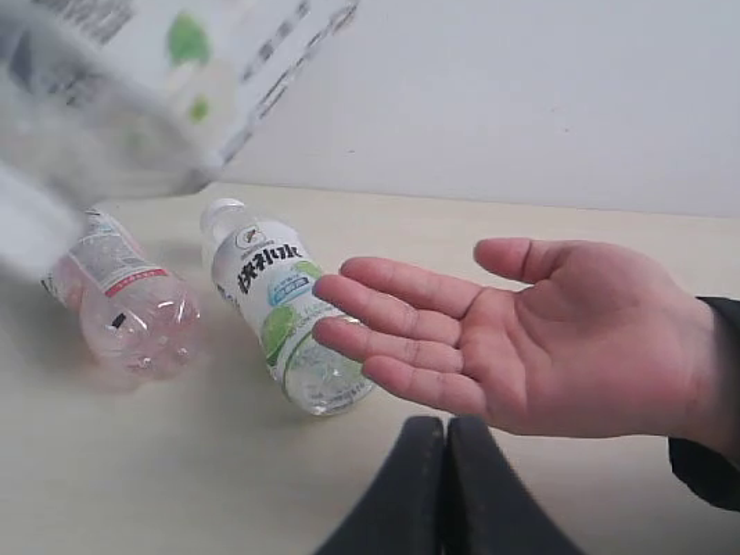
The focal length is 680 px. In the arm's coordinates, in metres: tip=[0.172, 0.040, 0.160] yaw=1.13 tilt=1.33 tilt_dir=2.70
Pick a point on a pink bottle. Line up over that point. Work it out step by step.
Pink bottle: pixel (132, 311)
Where the gripper would land: below the picture
Error right in the picture ≈ -0.166 m
Error up in the picture ≈ 0.229 m
Picture right, in the arm's axes = (cos(yaw), sin(yaw)) = (cos(1.13), sin(1.13)) = (0.427, 0.904)
Picture up, in the arm's axes = (-sin(yaw), cos(yaw)) = (-0.904, 0.427)
Move = error right × picture right + error up × picture up = -0.166 × (0.427, 0.904) + 0.229 × (-0.904, 0.427) = (-0.278, -0.052) m
New position = tip + move = (0.172, 0.040) + (-0.278, -0.052) = (-0.106, -0.012) m
Distance to move = √((-0.278)² + (-0.052)²) = 0.283 m
Lined up before the move (within 0.02 m)? 0.283 ≥ 0.02, so no
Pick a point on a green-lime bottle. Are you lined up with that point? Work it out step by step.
Green-lime bottle: pixel (284, 317)
Where the gripper would land: below the picture
Error right in the picture ≈ -0.081 m
Error up in the picture ≈ 0.227 m
Picture right, in the arm's axes = (cos(yaw), sin(yaw)) = (cos(1.13), sin(1.13)) = (0.427, 0.904)
Picture up, in the arm's axes = (-sin(yaw), cos(yaw)) = (-0.904, 0.427)
Move = error right × picture right + error up × picture up = -0.081 × (0.427, 0.904) + 0.227 × (-0.904, 0.427) = (-0.240, 0.024) m
New position = tip + move = (0.172, 0.040) + (-0.240, 0.024) = (-0.068, 0.064) m
Distance to move = √((-0.240)² + 0.024²) = 0.241 m
Lined up (within 0.02 m)? 0.241 ≥ 0.02, so no
